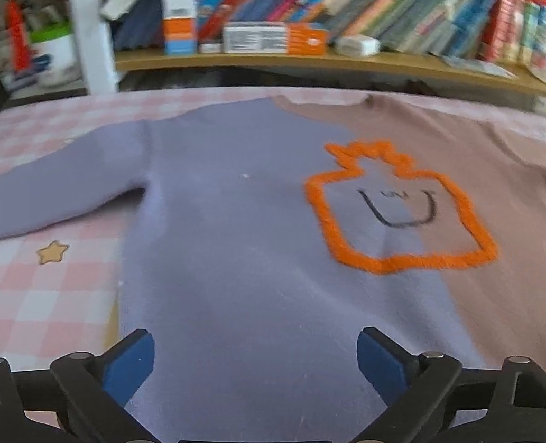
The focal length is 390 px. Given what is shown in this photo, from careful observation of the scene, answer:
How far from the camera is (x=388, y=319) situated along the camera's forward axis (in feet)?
0.707

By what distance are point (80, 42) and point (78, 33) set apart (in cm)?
1.4

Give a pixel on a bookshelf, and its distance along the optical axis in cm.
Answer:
[308, 60], 53.1 cm

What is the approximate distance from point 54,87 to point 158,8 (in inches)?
8.52

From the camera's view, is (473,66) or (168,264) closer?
(168,264)

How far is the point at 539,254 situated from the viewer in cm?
26.2

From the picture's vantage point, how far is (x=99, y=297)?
0.232 m

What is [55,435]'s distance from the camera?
0.182 feet

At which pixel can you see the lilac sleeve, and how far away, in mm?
(7, 203), 306 mm

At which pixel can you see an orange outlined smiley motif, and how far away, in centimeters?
(398, 214), 29.2 centimeters

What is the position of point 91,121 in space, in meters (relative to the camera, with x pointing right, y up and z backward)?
(-0.222, 0.127, -0.443)

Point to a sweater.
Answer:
(245,245)

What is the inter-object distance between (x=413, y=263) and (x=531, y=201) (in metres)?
0.172

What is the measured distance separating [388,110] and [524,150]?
179 millimetres

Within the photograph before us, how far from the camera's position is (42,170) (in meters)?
0.346

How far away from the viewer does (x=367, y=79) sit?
78.6 centimetres

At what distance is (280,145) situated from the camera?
0.364 m

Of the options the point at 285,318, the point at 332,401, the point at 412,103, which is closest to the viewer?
the point at 332,401

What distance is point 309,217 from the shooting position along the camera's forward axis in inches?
11.31

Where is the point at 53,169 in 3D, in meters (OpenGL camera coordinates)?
(-0.214, 0.054, -0.345)
